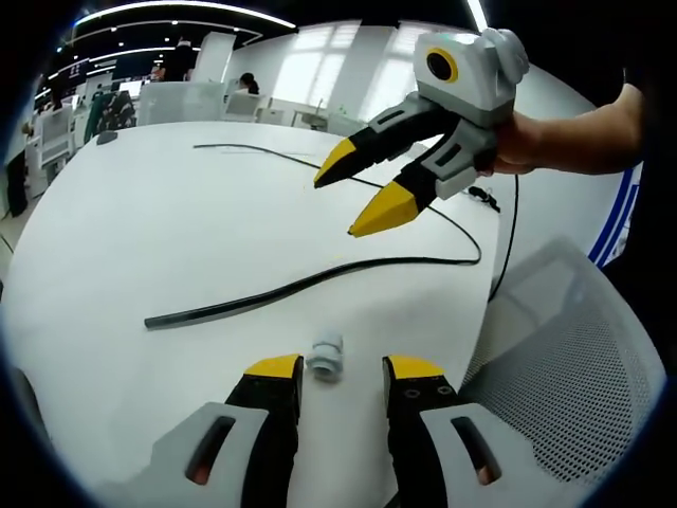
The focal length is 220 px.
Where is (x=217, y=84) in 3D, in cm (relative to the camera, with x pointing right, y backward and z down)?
(-62.6, -73.7, -86.6)

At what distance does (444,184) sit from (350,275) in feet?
0.438

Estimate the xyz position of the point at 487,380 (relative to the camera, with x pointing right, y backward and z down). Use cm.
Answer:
(14.4, -16.3, 12.3)

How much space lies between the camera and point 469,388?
16.4 cm

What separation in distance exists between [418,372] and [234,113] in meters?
3.203

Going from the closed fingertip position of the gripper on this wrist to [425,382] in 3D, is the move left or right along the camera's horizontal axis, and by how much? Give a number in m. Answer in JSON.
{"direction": "right", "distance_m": 0.031}

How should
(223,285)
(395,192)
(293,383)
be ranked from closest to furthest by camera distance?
(293,383) < (395,192) < (223,285)

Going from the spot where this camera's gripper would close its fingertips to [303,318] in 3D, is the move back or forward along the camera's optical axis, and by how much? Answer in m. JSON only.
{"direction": "forward", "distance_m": 0.053}

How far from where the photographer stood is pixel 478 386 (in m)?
0.161

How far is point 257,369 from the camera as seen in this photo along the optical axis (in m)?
0.086

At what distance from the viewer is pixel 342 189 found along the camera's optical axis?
1.444 ft

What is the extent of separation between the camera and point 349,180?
517mm

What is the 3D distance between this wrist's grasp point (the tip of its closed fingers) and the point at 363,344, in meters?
0.053

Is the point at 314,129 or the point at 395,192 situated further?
the point at 314,129

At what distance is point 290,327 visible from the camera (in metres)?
0.157

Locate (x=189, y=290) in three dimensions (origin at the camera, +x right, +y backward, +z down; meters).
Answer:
(-0.120, -0.146, 0.026)

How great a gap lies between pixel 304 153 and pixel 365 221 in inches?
21.94

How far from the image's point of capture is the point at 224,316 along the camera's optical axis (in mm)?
143

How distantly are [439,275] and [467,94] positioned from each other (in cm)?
24.0

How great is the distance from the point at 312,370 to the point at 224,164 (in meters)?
0.410

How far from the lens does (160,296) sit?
0.128 meters

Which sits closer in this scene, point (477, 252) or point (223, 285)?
point (223, 285)

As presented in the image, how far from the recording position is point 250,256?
20.2 cm

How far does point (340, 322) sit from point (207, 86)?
122.9 cm

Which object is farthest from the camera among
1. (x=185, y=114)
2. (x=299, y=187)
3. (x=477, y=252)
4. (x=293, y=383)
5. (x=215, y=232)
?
(x=185, y=114)

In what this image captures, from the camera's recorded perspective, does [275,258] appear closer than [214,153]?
Yes

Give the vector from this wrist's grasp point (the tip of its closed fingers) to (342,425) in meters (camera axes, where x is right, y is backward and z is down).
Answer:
(-0.004, 0.007, 0.045)
